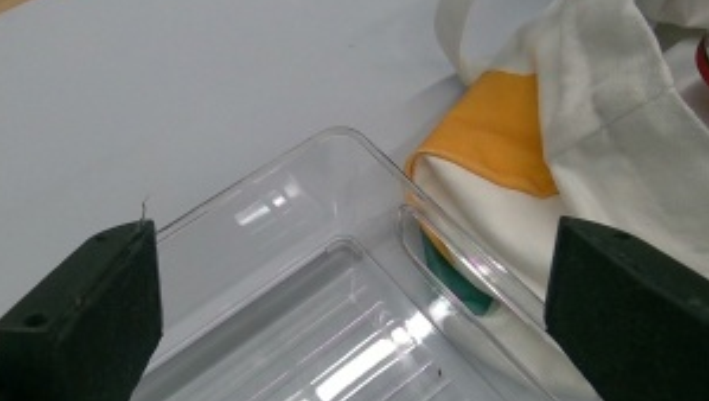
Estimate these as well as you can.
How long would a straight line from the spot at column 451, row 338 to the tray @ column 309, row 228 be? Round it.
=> 8 cm
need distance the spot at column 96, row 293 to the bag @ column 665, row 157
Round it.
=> 17 cm
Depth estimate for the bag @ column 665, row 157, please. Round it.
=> 17 cm
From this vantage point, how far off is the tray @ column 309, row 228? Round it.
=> 25 cm
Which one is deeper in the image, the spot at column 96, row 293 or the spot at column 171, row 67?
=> the spot at column 171, row 67
